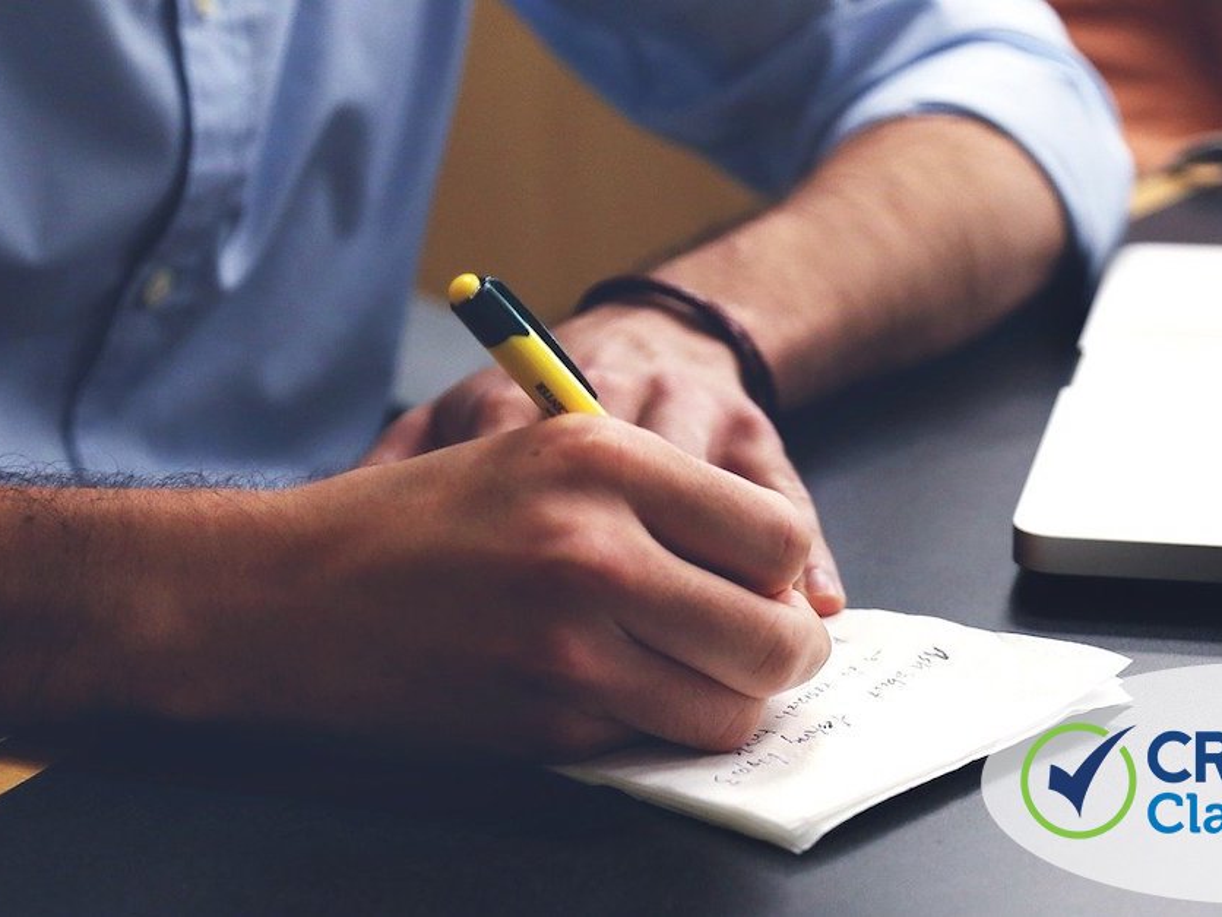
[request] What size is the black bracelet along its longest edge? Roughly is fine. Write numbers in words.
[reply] six centimetres
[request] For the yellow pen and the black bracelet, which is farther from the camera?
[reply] the black bracelet
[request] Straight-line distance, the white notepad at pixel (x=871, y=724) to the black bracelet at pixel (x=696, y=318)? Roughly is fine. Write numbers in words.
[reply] twenty-two centimetres
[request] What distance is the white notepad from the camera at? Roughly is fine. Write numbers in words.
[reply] sixty centimetres
